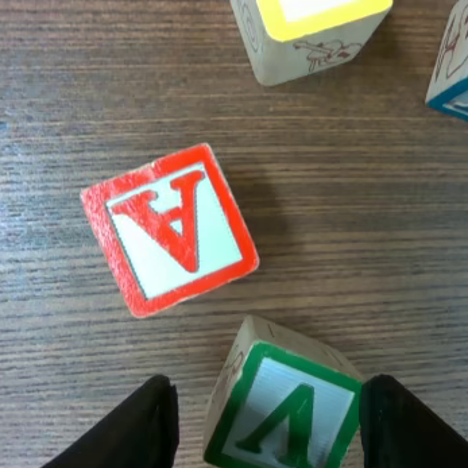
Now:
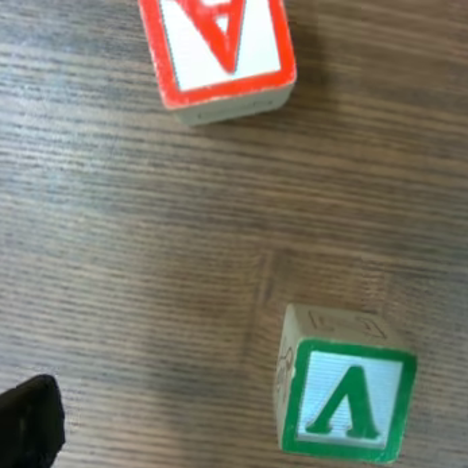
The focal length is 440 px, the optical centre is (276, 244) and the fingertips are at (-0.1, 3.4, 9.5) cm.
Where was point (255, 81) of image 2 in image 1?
[219, 275]
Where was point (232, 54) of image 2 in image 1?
[192, 253]
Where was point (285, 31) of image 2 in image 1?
[240, 222]
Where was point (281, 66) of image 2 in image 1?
[242, 256]
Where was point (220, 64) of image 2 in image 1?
[181, 264]
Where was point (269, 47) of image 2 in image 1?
[227, 240]
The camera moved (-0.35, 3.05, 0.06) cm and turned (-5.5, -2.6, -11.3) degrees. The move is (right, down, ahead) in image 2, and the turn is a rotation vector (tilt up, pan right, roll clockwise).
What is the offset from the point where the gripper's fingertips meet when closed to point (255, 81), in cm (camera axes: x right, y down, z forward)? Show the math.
Match in image 1: (219, 275)
Lens distortion: small
With the camera's turn undone = (219, 275) rotated by (5.5, 2.6, 11.3) degrees = (238, 223)
Shift in y = 223 − 81 = 142 px
Pixels from centre = 223 − 244 = -21 px
Depth = (focal length × move down − pixels from centre × move ahead) / shift = (440 × 3.05 − (-21) × 0.06) / 142 = (1342 − (-1.26)) / 142 = 1343.26 / 142 = 9.5 cm
Right of the camera = (x − centre x) × depth / focal length = (255 − 276) × 9.5 / 440 = -0.5 cm
Down from the camera = (y − centre y) × depth / focal length = (81 − 244) × 9.5 / 440 = -3.5 cm
From the fingertips = (right, down, depth) − fingertips = (-0.5, -3.5, 9.5) − (-0.1, 3.4, 9.5) = (-0.4, -6.9, 0.0) cm
Would the fingertips close on that exact spot? no
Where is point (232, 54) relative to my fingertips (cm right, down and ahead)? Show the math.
Match in image 1: (192, 253)
Lens distortion: small
With the camera's turn undone = (192, 253) rotated by (5.5, 2.6, 11.3) degrees = (216, 196)
Shift in y = 196 − 54 = 142 px
Pixels from centre = 196 − 244 = -48 px
Depth = (focal length × move down − pixels from centre × move ahead) / shift = (440 × 3.05 − (-48) × 0.06) / 142 = (1342 − (-2.88)) / 142 = 1344.88 / 142 = 9.5 cm
Right of the camera = (x − centre x) × depth / focal length = (232 − 276) × 9.5 / 440 = -0.9 cm
Down from the camera = (y − centre y) × depth / focal length = (54 − 244) × 9.5 / 440 = -4.1 cm
From the fingertips = (right, down, depth) − fingertips = (-0.9, -4.1, 9.5) − (-0.1, 3.4, 9.5) = (-0.8, -7.5, 0.0) cm
Would the fingertips close on that exact spot? no
